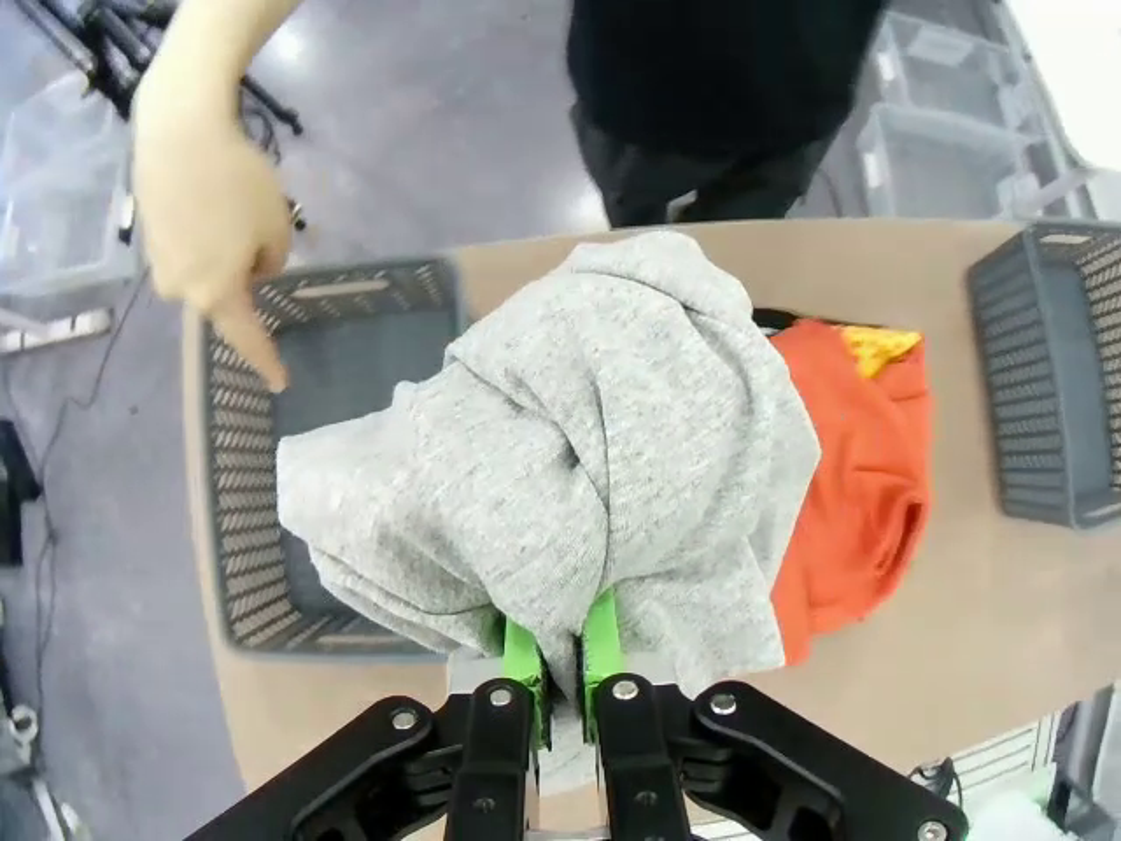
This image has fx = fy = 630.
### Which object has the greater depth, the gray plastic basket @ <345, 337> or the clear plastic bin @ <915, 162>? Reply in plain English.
the clear plastic bin

